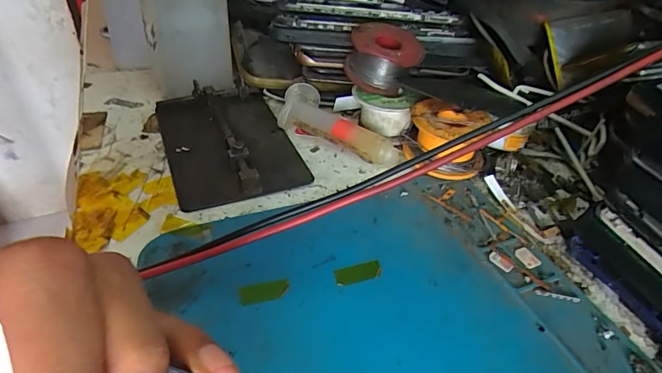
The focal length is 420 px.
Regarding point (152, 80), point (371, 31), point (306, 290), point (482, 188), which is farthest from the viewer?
point (152, 80)

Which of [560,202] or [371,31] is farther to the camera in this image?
[371,31]

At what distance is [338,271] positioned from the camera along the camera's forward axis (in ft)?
0.678

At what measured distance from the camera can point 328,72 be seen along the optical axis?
0.318 meters

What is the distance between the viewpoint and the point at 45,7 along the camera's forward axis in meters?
1.153

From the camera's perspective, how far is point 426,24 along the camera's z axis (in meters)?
0.319

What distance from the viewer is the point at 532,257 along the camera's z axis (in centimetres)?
22.3

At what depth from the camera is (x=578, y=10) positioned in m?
0.325

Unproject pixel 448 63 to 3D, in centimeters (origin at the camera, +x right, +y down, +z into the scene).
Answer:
(9.1, -9.6, 32.8)

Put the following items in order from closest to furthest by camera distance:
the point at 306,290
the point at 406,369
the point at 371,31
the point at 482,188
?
1. the point at 406,369
2. the point at 306,290
3. the point at 482,188
4. the point at 371,31

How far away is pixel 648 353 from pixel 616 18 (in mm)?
268

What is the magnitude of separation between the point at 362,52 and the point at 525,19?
146 millimetres

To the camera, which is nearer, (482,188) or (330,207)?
(330,207)

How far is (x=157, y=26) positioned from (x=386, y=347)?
25.1cm

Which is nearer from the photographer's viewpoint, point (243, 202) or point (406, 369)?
point (406, 369)

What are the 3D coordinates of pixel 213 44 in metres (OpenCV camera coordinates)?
(-0.087, -0.105, 0.311)

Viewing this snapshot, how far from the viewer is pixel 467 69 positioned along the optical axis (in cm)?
33.5

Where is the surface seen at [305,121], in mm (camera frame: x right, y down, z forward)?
(-18, -45, 294)

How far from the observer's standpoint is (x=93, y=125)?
0.958 ft

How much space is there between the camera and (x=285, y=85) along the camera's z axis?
1.079 feet

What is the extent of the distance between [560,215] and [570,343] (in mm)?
92

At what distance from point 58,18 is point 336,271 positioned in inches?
53.05

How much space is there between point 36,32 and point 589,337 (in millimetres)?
1434
